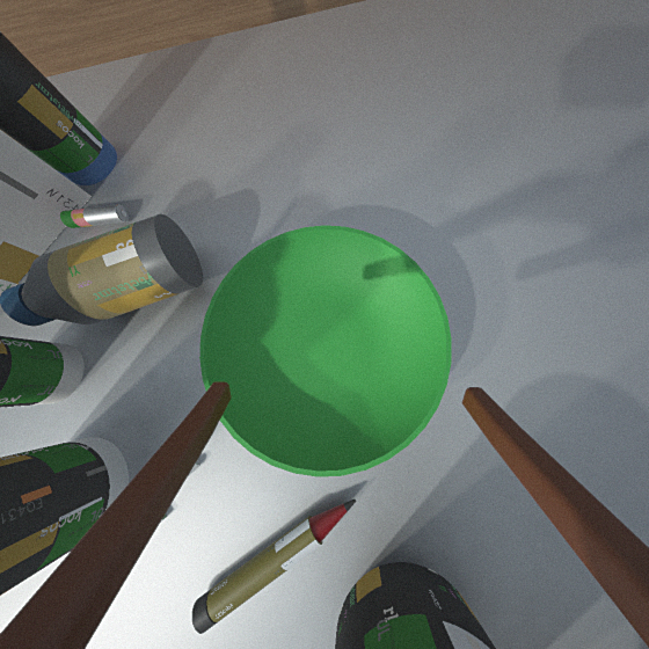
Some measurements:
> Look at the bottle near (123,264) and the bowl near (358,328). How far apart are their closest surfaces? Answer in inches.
1 inch.
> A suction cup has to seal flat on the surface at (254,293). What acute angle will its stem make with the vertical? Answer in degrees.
41°.
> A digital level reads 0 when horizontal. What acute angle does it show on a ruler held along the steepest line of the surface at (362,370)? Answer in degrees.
0°.
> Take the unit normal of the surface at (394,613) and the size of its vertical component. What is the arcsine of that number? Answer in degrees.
3°.
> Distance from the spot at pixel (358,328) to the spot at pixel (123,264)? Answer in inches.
6 inches.
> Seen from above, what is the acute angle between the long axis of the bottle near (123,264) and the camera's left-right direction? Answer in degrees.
19°.
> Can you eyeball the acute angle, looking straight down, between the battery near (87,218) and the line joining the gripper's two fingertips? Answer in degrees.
5°.
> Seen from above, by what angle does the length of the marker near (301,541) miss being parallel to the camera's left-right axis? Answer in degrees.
34°.
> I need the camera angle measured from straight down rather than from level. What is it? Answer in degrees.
13°.
